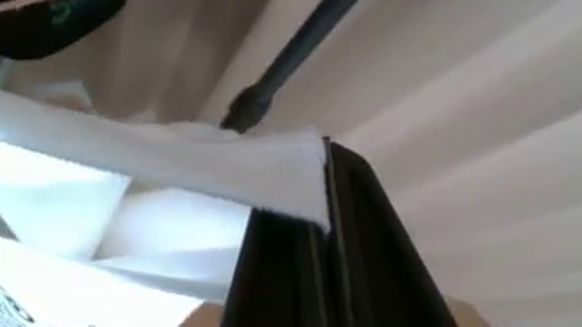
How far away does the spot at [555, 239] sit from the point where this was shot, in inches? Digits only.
40.9
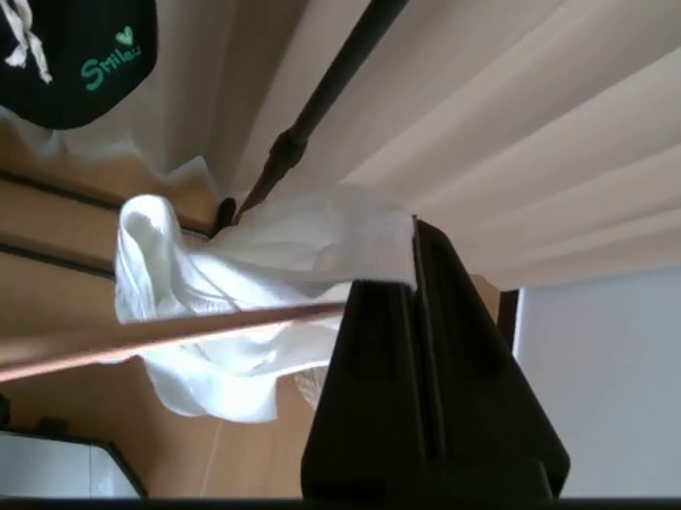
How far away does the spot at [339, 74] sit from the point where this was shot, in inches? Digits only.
14.1
